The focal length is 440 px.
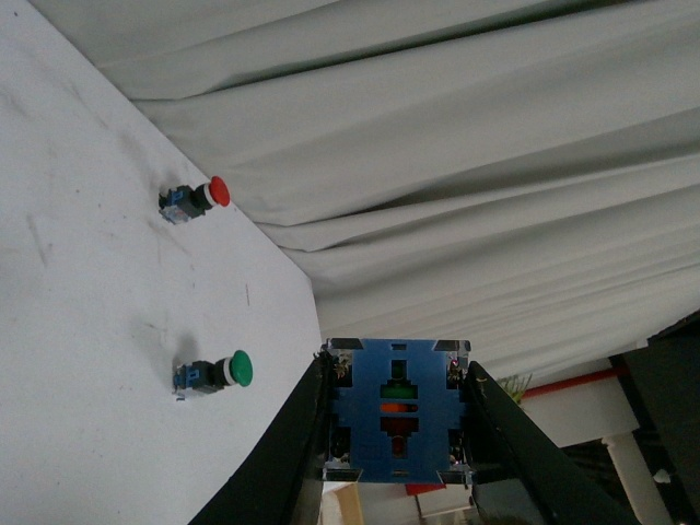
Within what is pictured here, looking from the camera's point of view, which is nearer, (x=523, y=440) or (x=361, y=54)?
(x=523, y=440)

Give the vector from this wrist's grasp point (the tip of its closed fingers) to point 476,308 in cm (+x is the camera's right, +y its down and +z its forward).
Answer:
(33.9, 9.2, 111.0)

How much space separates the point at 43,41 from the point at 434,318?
1025 millimetres

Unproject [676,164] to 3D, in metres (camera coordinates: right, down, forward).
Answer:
(0.597, -0.190, 0.792)

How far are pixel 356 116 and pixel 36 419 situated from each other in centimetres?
45.6

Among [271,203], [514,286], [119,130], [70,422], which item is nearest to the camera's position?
[70,422]

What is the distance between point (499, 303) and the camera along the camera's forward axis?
3.979 feet

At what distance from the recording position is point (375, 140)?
0.612 metres

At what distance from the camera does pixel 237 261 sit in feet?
2.204

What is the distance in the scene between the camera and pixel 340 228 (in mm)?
812

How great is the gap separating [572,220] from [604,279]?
1.266ft

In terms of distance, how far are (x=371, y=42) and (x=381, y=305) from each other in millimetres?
710

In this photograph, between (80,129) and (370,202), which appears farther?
(370,202)

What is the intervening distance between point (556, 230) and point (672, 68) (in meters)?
0.426

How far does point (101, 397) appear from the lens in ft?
1.146

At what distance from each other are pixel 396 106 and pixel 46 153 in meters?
0.383

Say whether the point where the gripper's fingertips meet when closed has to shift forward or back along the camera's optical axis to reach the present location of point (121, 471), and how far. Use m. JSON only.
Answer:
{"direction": "forward", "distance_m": 0.247}

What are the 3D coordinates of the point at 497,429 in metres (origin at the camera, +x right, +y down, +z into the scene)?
(0.026, 0.028, 0.076)

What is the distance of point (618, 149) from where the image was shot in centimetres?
72.9

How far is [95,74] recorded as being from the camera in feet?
1.505

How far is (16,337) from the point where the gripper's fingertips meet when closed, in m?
0.306

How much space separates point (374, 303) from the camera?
1.079 meters

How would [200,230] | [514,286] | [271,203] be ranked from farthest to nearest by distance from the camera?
[514,286] > [271,203] > [200,230]

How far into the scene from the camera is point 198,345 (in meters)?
0.504

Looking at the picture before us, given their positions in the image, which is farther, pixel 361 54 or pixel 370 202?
pixel 370 202

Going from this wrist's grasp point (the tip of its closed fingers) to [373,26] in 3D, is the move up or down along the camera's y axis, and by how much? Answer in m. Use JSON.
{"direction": "up", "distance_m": 0.264}

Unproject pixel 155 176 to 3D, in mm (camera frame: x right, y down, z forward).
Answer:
(-234, -110, 521)
